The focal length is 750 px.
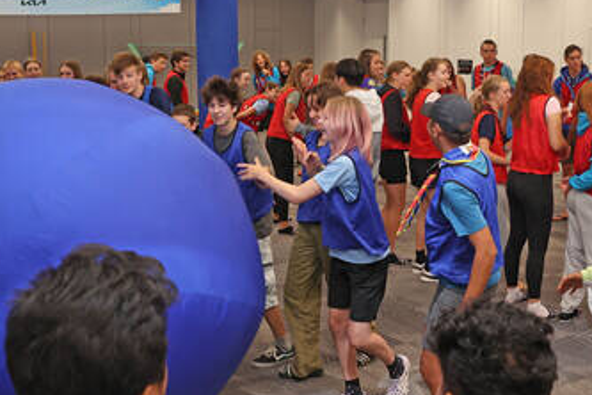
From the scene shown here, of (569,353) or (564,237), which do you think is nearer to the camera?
(569,353)

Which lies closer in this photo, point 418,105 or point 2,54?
point 418,105

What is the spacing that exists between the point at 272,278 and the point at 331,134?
3.99 ft

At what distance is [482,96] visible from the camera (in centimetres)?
560

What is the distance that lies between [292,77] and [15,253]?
5496mm

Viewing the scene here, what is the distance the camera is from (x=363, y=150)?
374 cm

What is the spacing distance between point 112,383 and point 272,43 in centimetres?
1765

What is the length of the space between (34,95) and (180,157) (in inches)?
25.3

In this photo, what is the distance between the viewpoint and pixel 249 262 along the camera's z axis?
329cm

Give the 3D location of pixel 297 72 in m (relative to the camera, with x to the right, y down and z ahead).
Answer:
(0.02, -1.30, 7.76)

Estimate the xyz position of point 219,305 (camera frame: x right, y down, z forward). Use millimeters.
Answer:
(-306, 426, 3005)

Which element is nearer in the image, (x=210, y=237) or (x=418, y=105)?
(x=210, y=237)

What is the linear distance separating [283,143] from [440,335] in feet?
19.3

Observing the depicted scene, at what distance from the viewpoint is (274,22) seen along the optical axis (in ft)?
59.6

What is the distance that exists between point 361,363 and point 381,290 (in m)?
0.97

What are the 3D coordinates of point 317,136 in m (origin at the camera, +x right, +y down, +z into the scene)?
(0.13, -0.38, 4.69)

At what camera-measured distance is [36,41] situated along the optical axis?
1536cm

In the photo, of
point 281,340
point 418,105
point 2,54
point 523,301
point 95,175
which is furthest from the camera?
point 2,54

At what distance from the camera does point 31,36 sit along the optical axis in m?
15.3

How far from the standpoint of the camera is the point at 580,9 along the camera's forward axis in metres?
12.6

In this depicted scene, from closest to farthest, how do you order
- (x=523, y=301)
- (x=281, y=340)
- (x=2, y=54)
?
(x=281, y=340), (x=523, y=301), (x=2, y=54)

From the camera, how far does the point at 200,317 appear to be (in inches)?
115

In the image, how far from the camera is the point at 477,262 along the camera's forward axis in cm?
324
